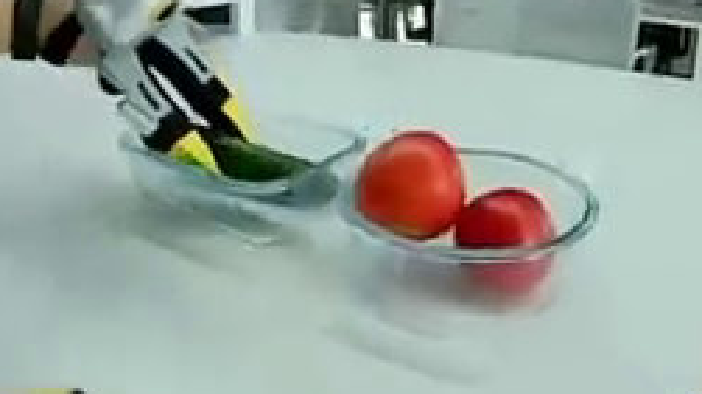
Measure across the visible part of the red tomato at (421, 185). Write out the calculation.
True span ≈ 6.7 cm
Edge pixels: (356, 185), (462, 185)
Span in pixels = 462 − 356 = 106 px
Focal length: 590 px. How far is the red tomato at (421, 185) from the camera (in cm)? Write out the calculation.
Depth = focal length × true span ÷ span in pixels = 590 × 6.7 ÷ 106 = 37.3 cm
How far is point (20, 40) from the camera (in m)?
0.400
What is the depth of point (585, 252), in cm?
42.3
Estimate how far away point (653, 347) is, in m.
0.309
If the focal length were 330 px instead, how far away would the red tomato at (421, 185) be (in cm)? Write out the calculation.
Depth = focal length × true span ÷ span in pixels = 330 × 6.7 ÷ 106 = 20.9 cm
